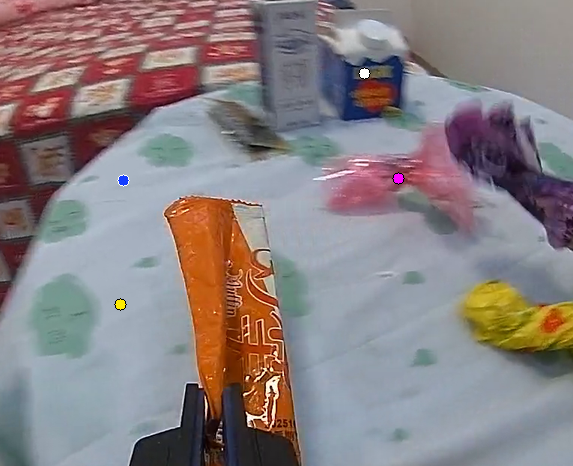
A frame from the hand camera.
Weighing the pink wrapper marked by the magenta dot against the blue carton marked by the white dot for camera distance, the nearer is the pink wrapper.
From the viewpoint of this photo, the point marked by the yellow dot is 10 inches away.
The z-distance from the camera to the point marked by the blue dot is 14 inches.
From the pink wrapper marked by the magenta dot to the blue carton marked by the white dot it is 7 inches.
